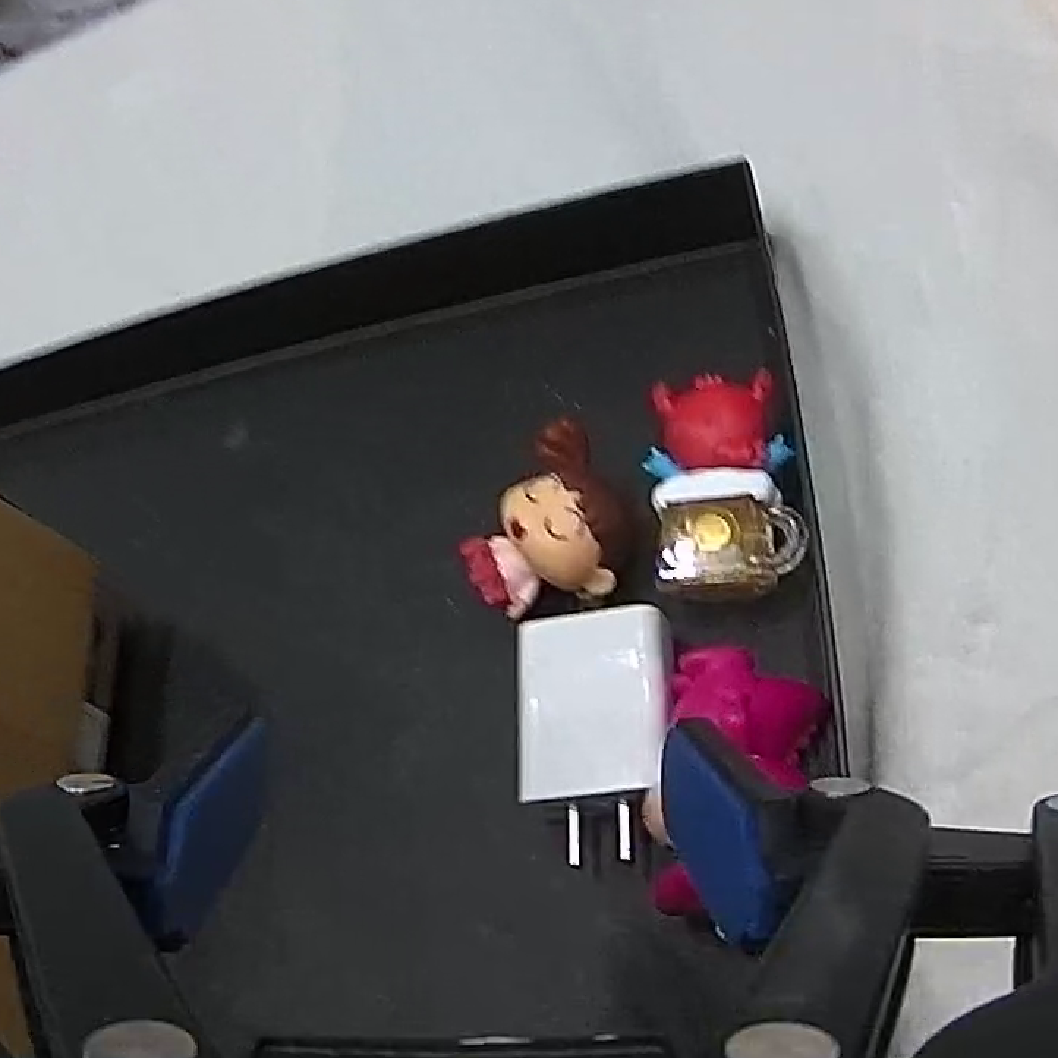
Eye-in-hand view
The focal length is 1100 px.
### The black tray at (273, 468) is the destination. Which way should the gold mug be pushed: left or right?
left

### Is the gold mug too wide to fit between the fingers when they open to 0.05 m? Reply YES or NO.
NO

